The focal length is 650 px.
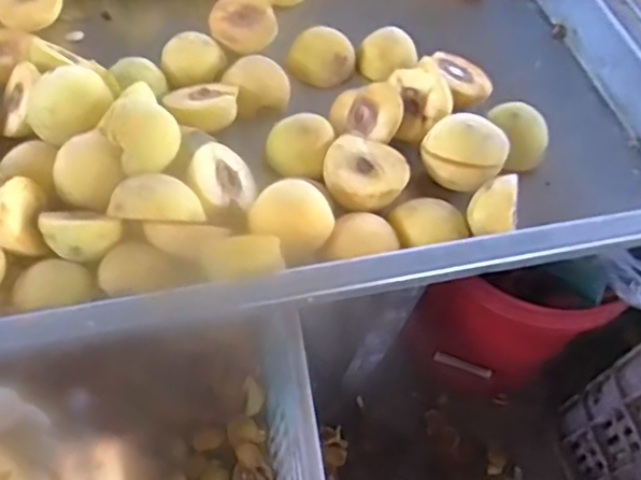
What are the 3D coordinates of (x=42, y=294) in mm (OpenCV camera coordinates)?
(-194, 38, 428)

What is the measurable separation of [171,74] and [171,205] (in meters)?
0.189

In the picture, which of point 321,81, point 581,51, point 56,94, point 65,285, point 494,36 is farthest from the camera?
point 494,36

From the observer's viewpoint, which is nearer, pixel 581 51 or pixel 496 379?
pixel 581 51

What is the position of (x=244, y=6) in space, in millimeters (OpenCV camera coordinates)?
(-73, -210, 614)

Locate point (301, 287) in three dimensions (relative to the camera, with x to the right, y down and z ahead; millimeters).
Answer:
(-14, 33, 432)

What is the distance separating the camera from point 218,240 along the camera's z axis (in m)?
0.450

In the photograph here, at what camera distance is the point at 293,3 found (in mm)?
680

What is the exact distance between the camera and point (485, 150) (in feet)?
1.751

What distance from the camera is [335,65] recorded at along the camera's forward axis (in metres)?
0.598

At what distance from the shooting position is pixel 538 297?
29.12 inches

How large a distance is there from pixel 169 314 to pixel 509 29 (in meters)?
0.544

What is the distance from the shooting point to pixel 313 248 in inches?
18.74

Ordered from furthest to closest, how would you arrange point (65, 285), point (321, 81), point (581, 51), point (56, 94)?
1. point (581, 51)
2. point (321, 81)
3. point (56, 94)
4. point (65, 285)

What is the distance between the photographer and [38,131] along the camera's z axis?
0.497 meters

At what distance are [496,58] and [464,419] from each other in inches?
17.47

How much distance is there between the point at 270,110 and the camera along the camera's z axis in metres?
0.578

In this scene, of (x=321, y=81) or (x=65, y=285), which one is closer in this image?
(x=65, y=285)

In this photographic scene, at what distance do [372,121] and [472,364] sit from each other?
16.74 inches

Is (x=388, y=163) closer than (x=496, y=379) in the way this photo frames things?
Yes

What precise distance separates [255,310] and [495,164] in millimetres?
235

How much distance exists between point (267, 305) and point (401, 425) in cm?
53.8

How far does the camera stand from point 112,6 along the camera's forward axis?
660mm
